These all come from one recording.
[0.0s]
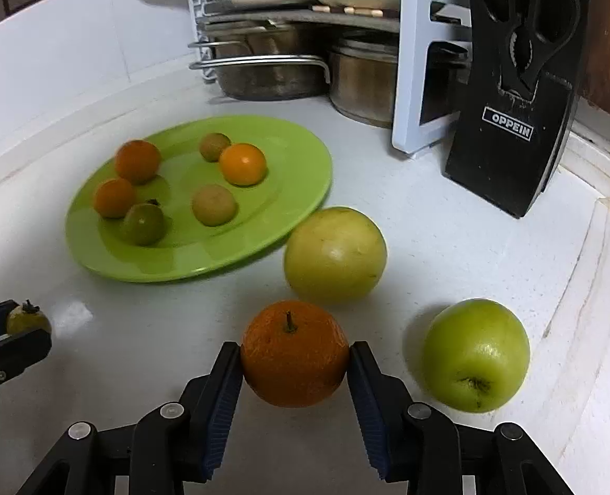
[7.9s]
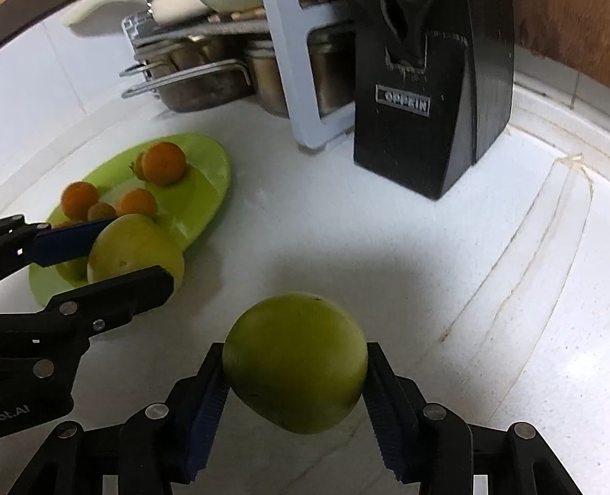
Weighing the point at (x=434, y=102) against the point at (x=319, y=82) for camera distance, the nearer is the point at (x=434, y=102).
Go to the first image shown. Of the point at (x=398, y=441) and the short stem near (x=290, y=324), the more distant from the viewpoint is the short stem near (x=290, y=324).
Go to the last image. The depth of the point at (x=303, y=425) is 88mm.
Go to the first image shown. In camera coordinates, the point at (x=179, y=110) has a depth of 407mm.
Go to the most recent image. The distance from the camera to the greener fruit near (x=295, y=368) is 85mm.
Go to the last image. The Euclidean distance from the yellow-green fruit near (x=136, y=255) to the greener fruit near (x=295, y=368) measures 90mm.
